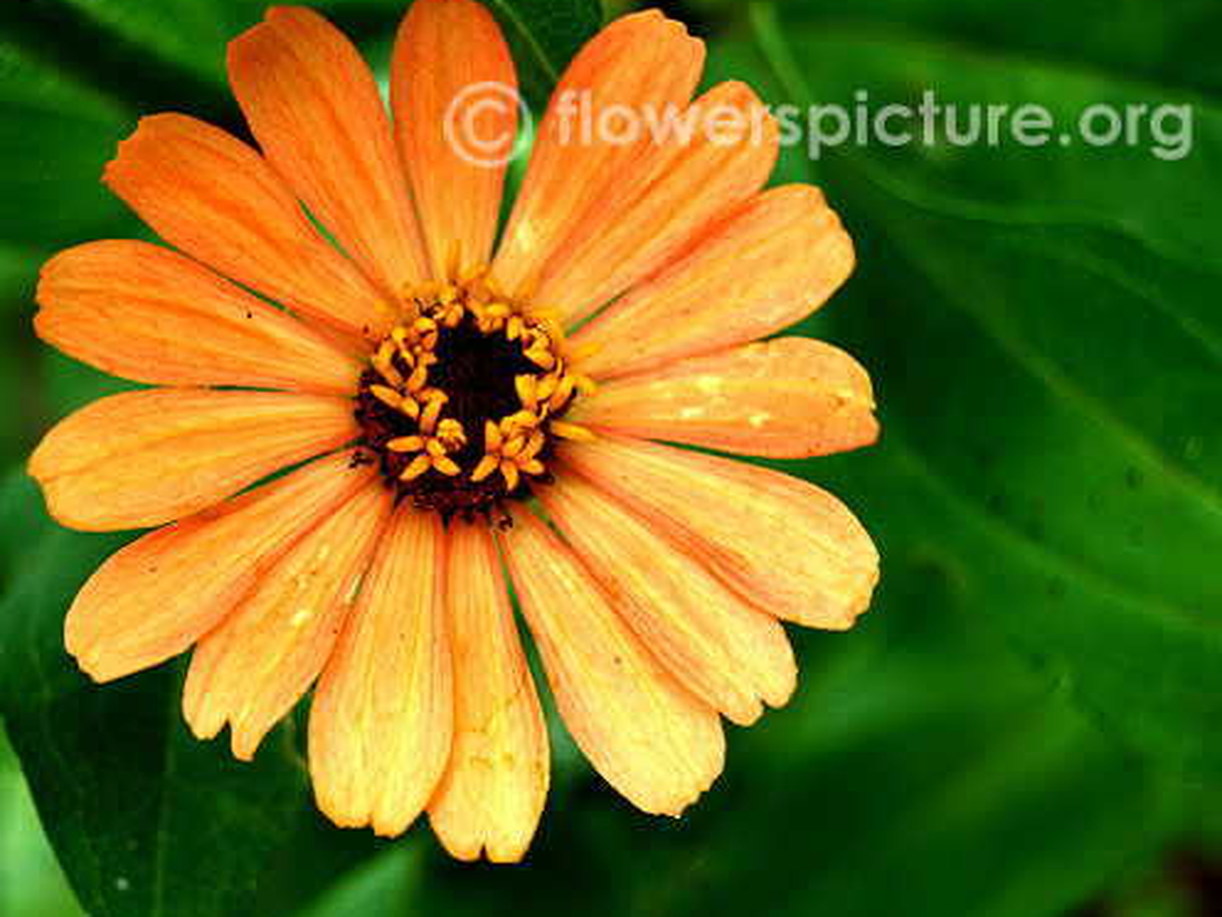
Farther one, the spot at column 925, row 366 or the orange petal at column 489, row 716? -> The spot at column 925, row 366.
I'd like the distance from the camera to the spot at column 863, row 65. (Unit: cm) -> 19.3 centimetres.
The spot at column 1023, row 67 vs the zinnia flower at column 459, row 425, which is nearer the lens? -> The zinnia flower at column 459, row 425.
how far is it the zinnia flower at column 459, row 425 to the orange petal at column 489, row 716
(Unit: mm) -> 23 millimetres.
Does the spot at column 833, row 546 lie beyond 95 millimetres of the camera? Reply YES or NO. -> YES.
